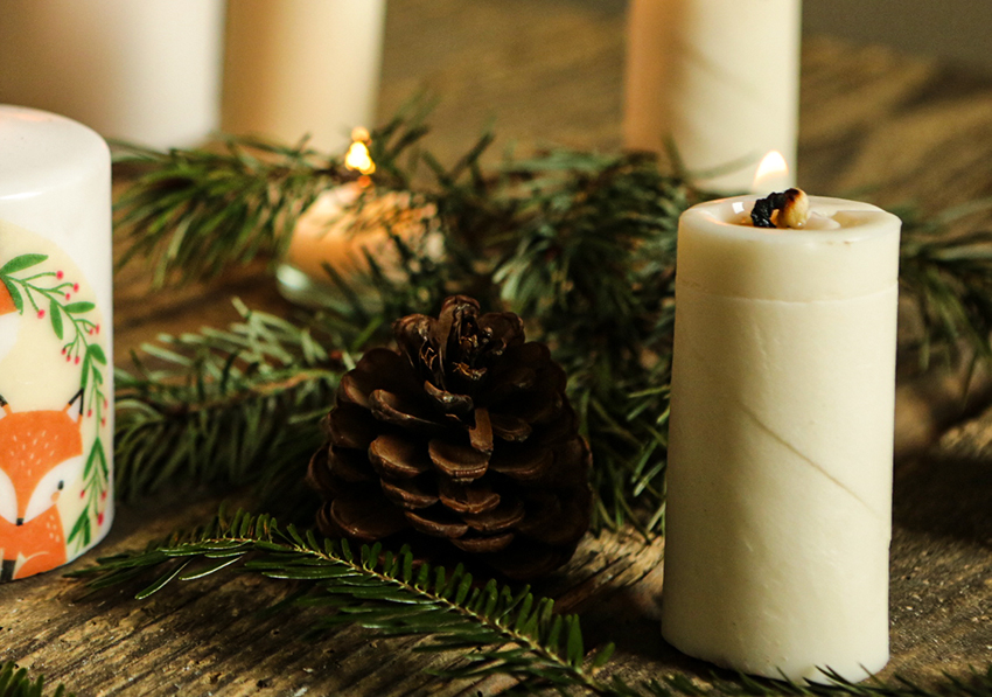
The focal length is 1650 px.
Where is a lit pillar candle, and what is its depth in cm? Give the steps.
Position in the image: (781, 441)
Edge pixels: (777, 676), (809, 200)
Apparent size = sqrt((809 - 777)^2 + (676 - 200)^2) = 477 px
Actual size ≈ 11.0 cm
Distance from the camera = focal length * actual size / apparent size = 1650 * 11.0 / 477 = 38.1 cm
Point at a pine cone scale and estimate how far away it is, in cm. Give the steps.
Position in the image: (458, 460)
Edge pixels: (427, 447), (484, 471)
Apparent size = sqrt((484 - 427)^2 + (471 - 447)^2) = 62 px
Actual size ≈ 1.5 cm
Distance from the camera = focal length * actual size / apparent size = 1650 * 1.5 / 62 = 39.9 cm
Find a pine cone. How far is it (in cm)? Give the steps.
Position in the image: (459, 443)
Edge pixels: (337, 391), (589, 501)
Apparent size = sqrt((589 - 337)^2 + (501 - 391)^2) = 275 px
Actual size ≈ 6.9 cm
Distance from the camera = focal length * actual size / apparent size = 1650 * 6.9 / 275 = 41.4 cm
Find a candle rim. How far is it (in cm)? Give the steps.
Position in the image: (822, 206)
Edge pixels: (684, 217), (896, 220)
Apparent size = sqrt((896 - 684)^2 + (220 - 217)^2) = 212 px
Actual size ≈ 4.9 cm
Distance from the camera = focal length * actual size / apparent size = 1650 * 4.9 / 212 = 38.1 cm
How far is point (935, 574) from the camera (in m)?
0.435
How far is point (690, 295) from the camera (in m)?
0.379
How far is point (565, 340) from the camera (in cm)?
51.3
